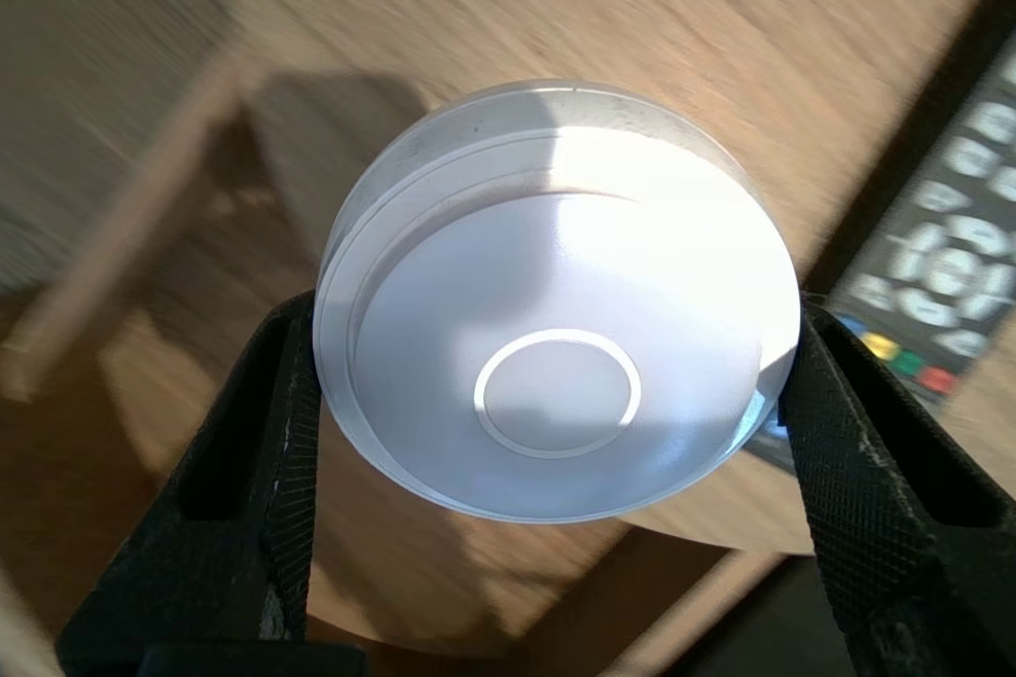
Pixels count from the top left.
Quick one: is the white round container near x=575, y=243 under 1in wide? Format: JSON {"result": false}
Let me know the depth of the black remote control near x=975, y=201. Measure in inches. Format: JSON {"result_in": 6.8}
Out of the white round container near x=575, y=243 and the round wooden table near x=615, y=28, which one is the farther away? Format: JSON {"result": "round wooden table"}
